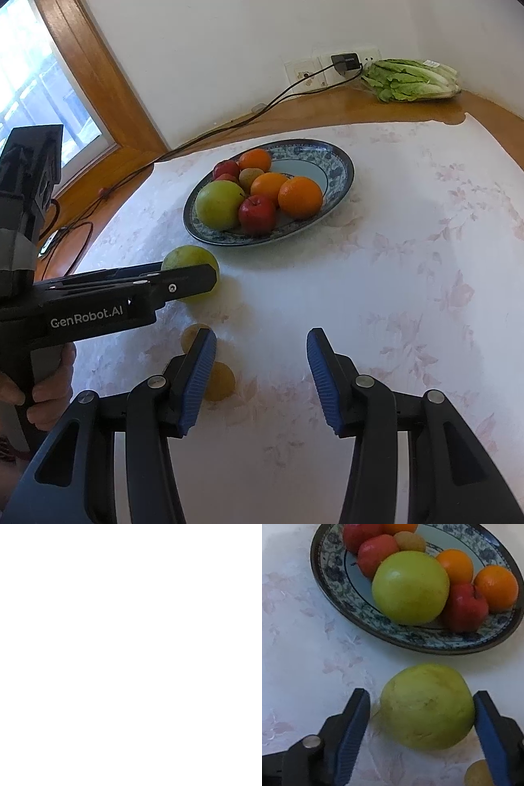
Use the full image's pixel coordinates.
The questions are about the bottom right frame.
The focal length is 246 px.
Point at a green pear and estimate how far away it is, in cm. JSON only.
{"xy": [428, 705], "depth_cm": 10.1}
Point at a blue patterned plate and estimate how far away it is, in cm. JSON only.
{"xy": [334, 568], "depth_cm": 16.3}
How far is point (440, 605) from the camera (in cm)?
14.2
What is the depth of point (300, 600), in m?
0.152
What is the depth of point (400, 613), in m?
0.137
